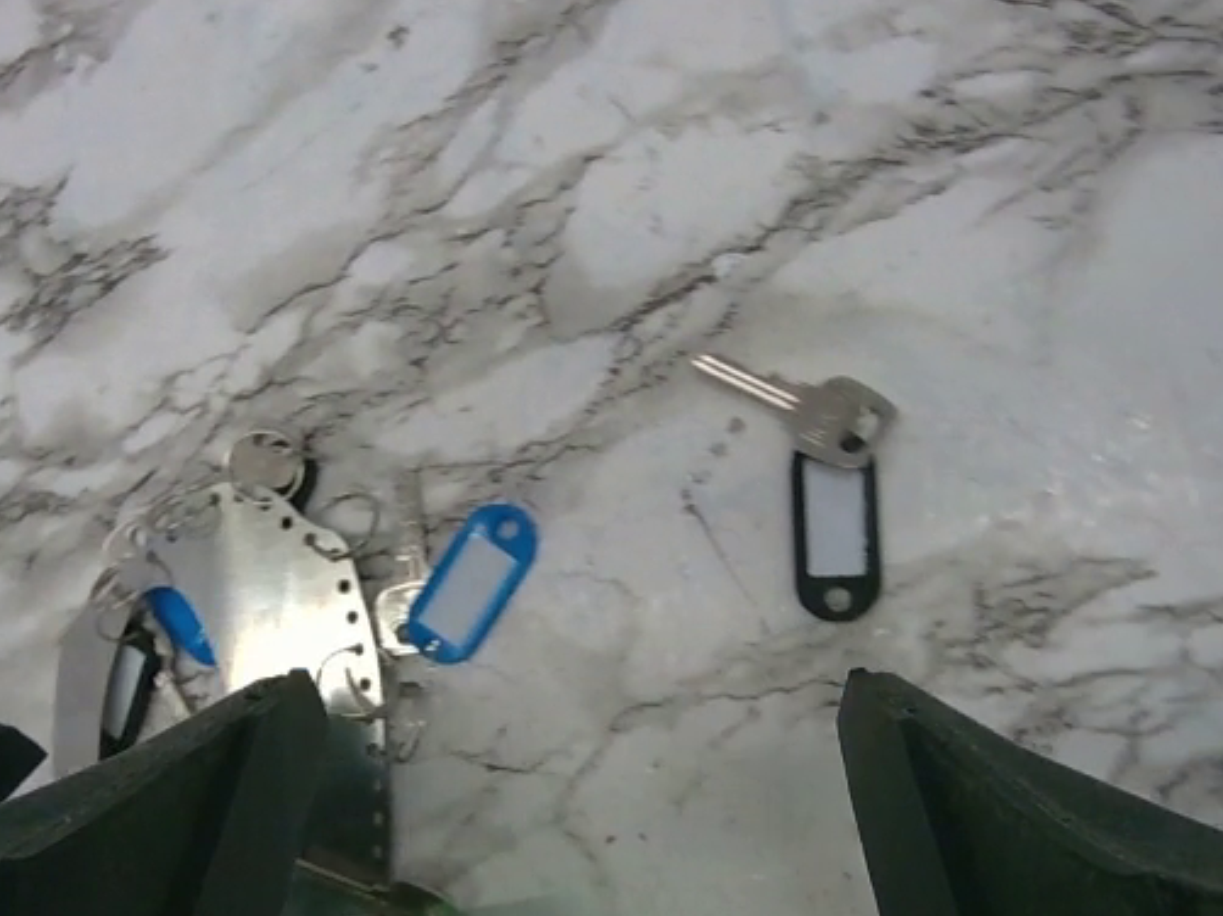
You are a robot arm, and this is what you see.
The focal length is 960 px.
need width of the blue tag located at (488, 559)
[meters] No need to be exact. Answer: Somewhere near 0.02 meters.
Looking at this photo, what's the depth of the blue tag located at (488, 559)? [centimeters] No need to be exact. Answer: Looks like 27 centimeters.
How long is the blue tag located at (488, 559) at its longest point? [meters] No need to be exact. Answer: close to 0.05 meters
